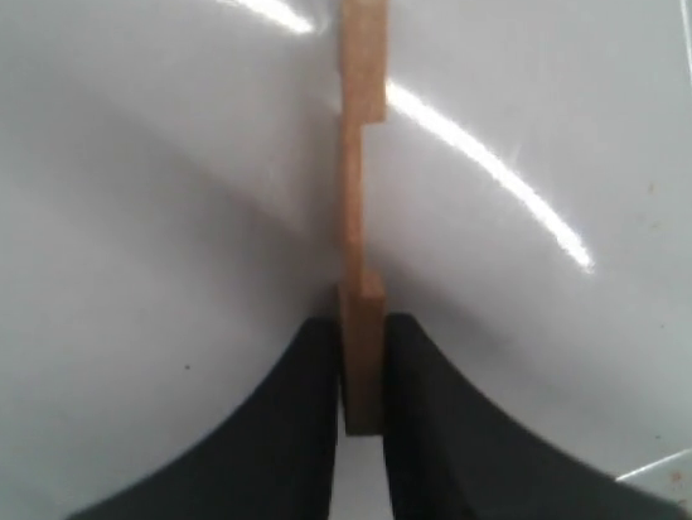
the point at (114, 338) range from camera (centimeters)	12
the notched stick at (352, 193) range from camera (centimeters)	10
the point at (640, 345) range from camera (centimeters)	13
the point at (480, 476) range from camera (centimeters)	7
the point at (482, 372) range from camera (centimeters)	13
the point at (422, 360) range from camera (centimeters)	10
